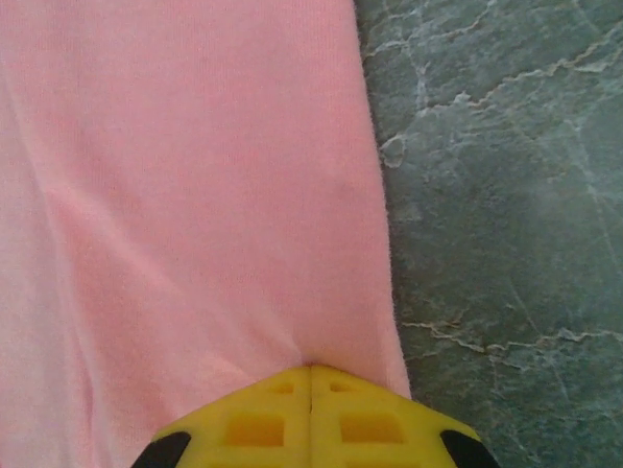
1. From the viewpoint of this shot, is the surface at x=540, y=240 under 30 mm away? (yes/no)
No.
2. In this picture, how far from the camera is the surface at x=124, y=467?
109 mm.
3. Check whether the distance from the camera to the surface at x=321, y=42 is below 63 mm. (yes/no)
No.
